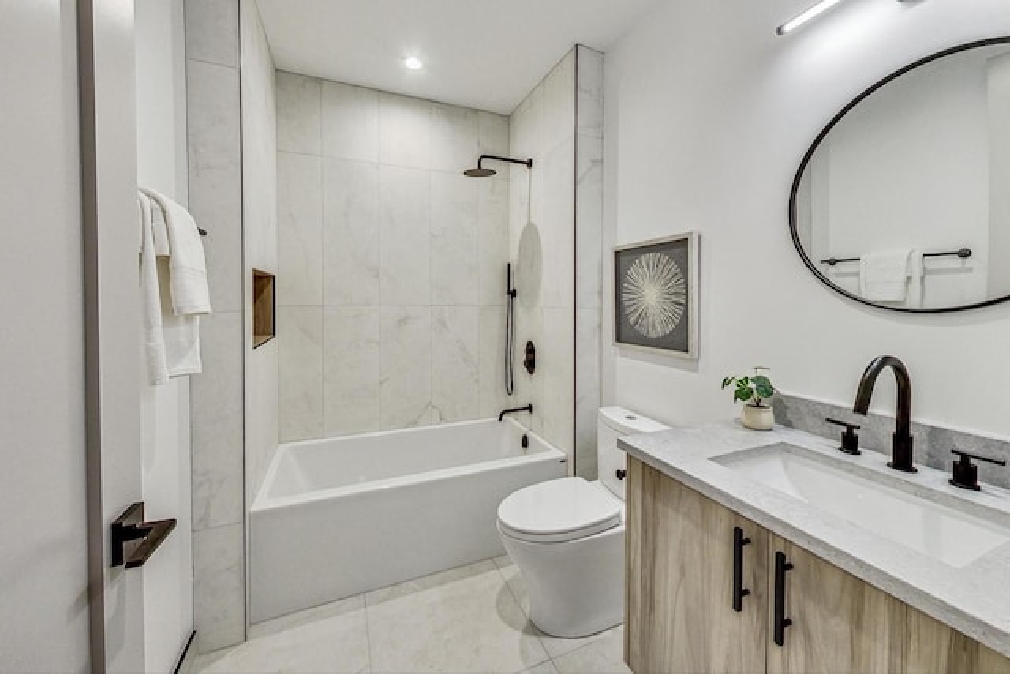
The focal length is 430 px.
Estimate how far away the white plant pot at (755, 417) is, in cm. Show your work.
Endpoints: (740, 417), (775, 417)
Physical size ≈ 11.4 cm
Apparent size = 775 - 740 = 35 px
Depth = focal length × physical size / apparent size = 430 × 11.4 / 35 = 140.1 cm
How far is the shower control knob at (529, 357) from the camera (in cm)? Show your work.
Endpoints: (530, 339), (530, 375)
Physical size ≈ 23.5 cm
Apparent size = 375 - 339 = 36 px
Depth = focal length × physical size / apparent size = 430 × 23.5 / 36 = 280.7 cm
